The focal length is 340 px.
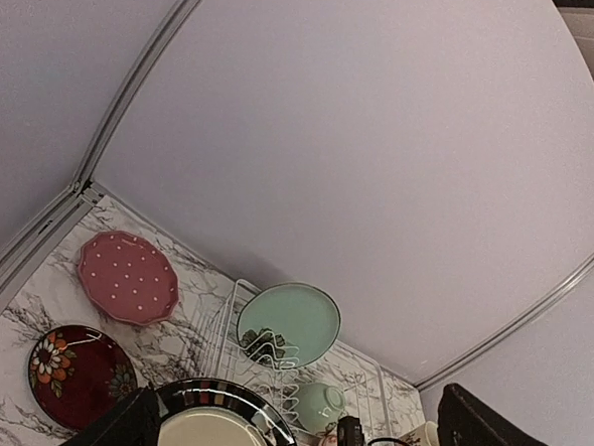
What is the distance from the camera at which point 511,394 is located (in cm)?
77.6

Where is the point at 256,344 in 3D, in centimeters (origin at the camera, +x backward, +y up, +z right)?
(-61.9, -23.3, -7.8)

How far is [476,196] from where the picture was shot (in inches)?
27.18

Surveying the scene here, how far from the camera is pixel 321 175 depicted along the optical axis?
0.67 metres

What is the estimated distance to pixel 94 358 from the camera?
40.0 cm

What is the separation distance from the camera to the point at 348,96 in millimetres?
588

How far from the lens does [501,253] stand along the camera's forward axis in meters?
0.77

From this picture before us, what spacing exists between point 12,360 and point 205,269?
0.46 meters

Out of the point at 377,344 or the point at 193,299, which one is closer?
the point at 193,299

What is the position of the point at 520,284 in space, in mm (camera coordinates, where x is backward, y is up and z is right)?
(-830, -173, 648)

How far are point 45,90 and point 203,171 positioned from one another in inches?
15.05

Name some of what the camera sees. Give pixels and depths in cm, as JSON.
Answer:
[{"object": "small dark-red plate", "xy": [71, 373], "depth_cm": 36.1}]

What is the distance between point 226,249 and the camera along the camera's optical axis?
0.75 meters

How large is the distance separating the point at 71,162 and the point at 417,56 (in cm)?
67.2

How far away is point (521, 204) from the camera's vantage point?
0.70 meters

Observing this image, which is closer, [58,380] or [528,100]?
[58,380]

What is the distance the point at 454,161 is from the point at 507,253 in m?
0.33

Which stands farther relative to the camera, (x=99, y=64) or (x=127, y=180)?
(x=127, y=180)
